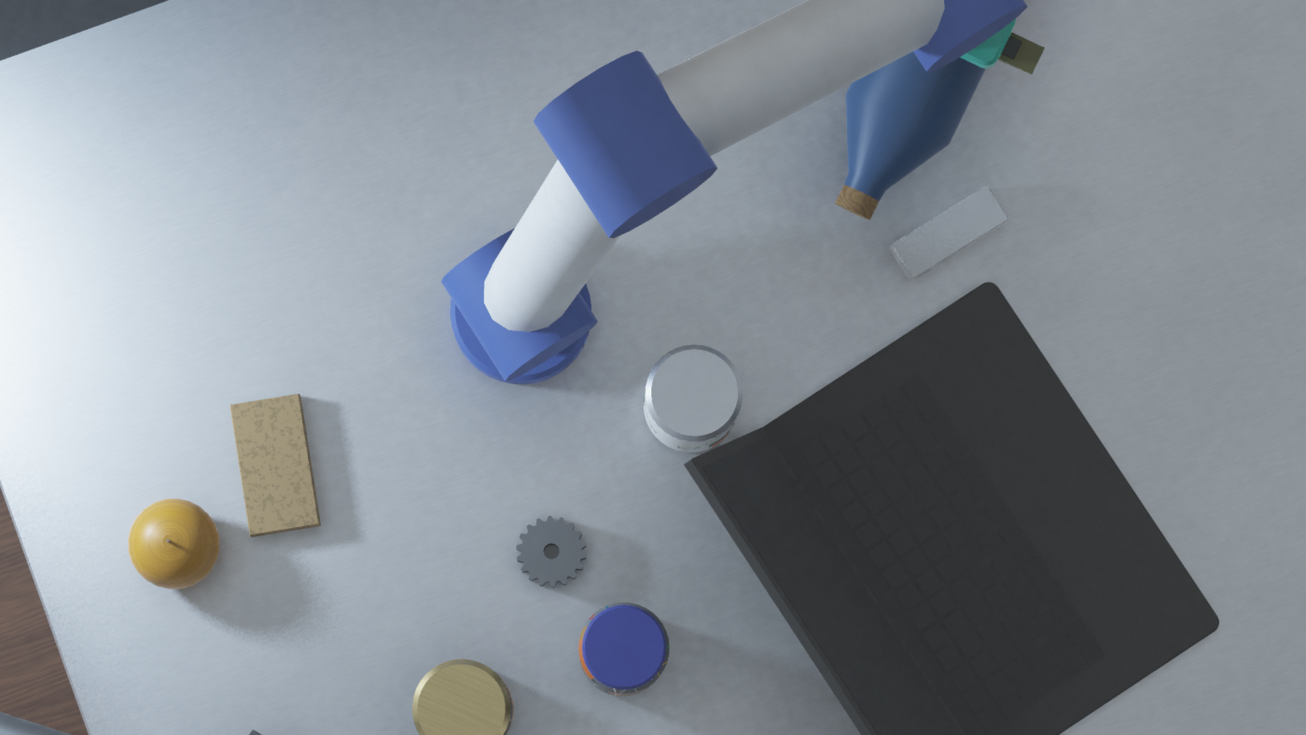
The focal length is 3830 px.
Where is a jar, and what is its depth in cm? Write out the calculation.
Pixel: (623, 648)
Edges: (624, 603), (624, 696)
Apparent span = 696 - 603 = 93 px
Physical span ≈ 6.9 cm
Depth = focal length · physical span / apparent span = 3830 · 6.9 / 93 = 284.2 cm
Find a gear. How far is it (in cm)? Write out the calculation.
Pixel: (544, 539)
Edges: (517, 559), (585, 544)
Apparent span = √((585 - 517)² + (559 - 544)²) = 70 px
Physical span ≈ 5.4 cm
Depth = focal length · physical span / apparent span = 3830 · 5.4 / 70 = 295.5 cm
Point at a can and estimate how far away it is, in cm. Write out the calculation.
Pixel: (692, 398)
Edges: (671, 447), (713, 349)
Apparent span = √((713 - 671)² + (447 - 349)²) = 107 px
Physical span ≈ 8.2 cm
Depth = focal length · physical span / apparent span = 3830 · 8.2 / 107 = 293.5 cm
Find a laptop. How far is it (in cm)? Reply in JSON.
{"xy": [955, 537], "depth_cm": 298.8}
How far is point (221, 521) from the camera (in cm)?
299.2
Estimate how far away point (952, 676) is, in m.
2.976
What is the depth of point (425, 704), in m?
2.871
